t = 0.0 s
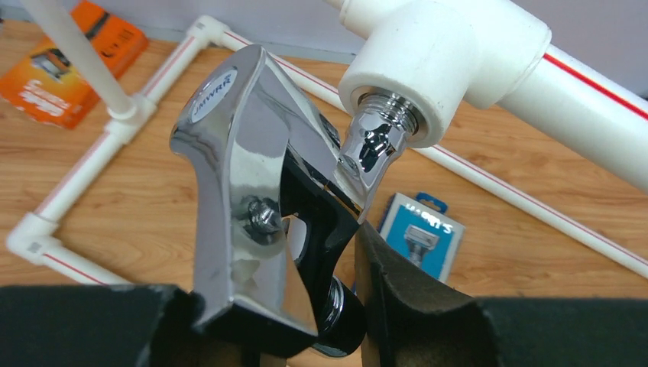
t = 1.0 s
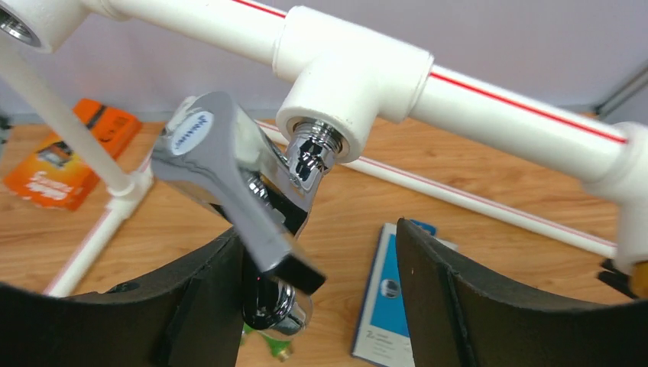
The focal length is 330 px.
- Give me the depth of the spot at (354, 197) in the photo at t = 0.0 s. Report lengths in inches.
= 4.0
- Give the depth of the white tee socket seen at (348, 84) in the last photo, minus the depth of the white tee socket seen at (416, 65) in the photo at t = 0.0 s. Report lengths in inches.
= 1.2
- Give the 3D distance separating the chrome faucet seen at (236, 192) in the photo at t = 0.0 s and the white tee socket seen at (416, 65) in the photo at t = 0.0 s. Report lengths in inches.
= 2.6
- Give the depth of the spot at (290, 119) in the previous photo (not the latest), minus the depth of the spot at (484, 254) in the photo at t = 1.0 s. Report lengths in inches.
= -16.7
